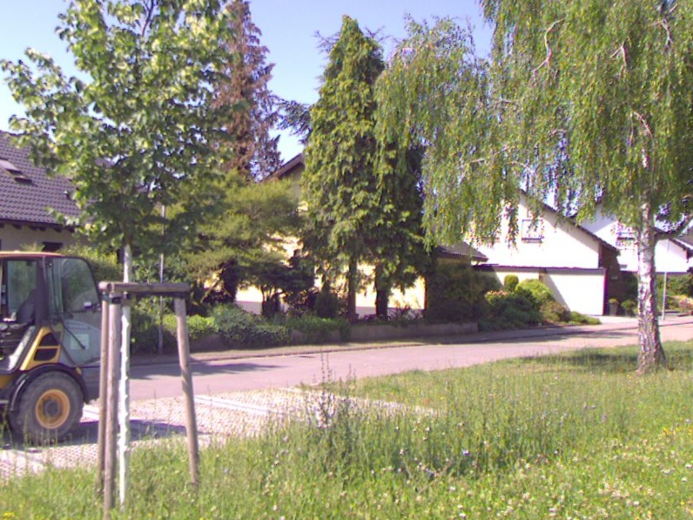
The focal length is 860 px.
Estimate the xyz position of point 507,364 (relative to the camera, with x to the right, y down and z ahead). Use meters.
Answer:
(3.86, 2.47, 21.76)

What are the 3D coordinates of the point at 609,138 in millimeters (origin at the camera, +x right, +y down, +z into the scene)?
(4956, -2217, 17415)

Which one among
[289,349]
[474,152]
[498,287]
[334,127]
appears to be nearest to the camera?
[474,152]

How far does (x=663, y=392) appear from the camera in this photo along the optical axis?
1075cm

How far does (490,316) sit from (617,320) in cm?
1026

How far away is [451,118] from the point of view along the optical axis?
20909 mm

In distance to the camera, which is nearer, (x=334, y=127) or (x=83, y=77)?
(x=83, y=77)

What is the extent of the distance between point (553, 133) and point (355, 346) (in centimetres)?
1061

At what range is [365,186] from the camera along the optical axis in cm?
3050

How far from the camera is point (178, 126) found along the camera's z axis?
5912 millimetres

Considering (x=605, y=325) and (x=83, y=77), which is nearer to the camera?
(x=83, y=77)

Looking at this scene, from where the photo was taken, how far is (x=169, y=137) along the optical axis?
6.08 metres

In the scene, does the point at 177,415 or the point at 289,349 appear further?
the point at 289,349

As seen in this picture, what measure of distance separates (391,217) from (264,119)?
6.71 meters

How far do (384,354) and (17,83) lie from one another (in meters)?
20.3

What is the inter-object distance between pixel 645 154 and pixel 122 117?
13.5 metres

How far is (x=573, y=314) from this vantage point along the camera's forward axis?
43963mm

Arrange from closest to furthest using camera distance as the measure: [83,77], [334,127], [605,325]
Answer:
[83,77] < [334,127] < [605,325]

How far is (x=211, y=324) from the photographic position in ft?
83.6

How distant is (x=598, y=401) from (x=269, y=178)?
24957 mm

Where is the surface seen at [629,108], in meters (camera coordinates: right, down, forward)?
(5.45, -2.85, 17.92)

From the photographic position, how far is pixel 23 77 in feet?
19.5

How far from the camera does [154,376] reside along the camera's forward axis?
745 inches
